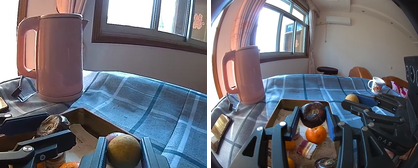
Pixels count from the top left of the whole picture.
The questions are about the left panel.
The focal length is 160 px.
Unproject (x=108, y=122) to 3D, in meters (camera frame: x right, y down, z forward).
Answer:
(0.007, 0.061, 0.250)

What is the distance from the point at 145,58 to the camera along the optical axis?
140.0 cm

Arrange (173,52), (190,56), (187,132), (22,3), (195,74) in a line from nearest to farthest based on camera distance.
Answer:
1. (187,132)
2. (22,3)
3. (173,52)
4. (190,56)
5. (195,74)

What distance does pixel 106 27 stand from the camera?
1220mm

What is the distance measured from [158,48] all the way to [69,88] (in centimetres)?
121.6

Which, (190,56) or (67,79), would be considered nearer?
(67,79)

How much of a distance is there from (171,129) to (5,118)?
0.986 feet

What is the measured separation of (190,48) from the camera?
1593 mm

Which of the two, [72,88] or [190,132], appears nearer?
[190,132]

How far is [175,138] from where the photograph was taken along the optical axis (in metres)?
0.28

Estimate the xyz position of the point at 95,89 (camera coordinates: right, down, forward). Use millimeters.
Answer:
(-22, 15, 471)

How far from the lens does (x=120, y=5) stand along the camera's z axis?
125.1 centimetres

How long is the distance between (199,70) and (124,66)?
1.12 meters

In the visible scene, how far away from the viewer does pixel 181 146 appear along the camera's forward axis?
9.89 inches

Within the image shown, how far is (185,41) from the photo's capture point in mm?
1645

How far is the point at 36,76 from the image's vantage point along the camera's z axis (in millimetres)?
425

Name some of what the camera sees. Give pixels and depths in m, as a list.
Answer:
- yellow-green round fruit [124,151]: 0.099 m
- dark fruit [52,125]: 0.140 m

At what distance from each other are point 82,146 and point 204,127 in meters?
0.26
